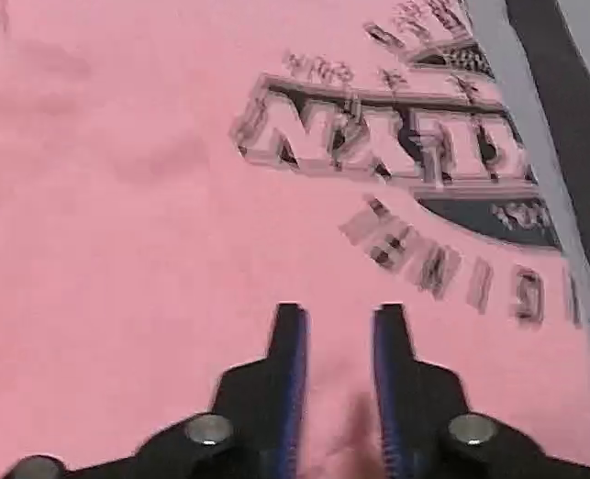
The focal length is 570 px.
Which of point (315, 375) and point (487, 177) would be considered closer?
point (315, 375)

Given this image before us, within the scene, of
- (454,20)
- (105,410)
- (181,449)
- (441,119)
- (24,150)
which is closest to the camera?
(181,449)

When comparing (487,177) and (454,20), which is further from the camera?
(454,20)

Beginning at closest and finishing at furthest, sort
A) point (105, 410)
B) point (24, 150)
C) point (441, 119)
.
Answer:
1. point (105, 410)
2. point (24, 150)
3. point (441, 119)

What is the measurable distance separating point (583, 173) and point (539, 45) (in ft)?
0.297

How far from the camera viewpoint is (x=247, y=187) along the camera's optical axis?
215mm

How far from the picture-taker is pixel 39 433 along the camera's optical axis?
15.7cm

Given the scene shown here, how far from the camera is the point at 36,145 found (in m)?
0.212

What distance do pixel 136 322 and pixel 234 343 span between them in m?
0.034

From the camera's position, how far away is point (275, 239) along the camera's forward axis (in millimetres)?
205

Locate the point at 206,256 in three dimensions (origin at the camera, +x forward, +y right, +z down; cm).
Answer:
(19.8, -3.1, 0.6)

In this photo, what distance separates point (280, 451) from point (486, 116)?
198 millimetres

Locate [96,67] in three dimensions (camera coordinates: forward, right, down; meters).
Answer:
(0.236, -0.091, -0.075)

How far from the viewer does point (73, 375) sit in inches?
6.67

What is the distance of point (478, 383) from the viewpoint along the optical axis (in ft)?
0.600

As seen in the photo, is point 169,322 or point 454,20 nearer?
point 169,322

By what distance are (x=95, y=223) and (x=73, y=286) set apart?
0.026 meters

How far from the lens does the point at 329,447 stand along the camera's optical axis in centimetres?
17.0

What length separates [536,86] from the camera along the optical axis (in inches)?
10.73

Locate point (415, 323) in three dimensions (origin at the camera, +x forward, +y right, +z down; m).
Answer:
(0.193, 0.042, 0.030)

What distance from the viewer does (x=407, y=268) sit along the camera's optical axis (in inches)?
8.01

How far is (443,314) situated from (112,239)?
12.1 cm

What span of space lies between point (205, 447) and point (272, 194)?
14.6 cm
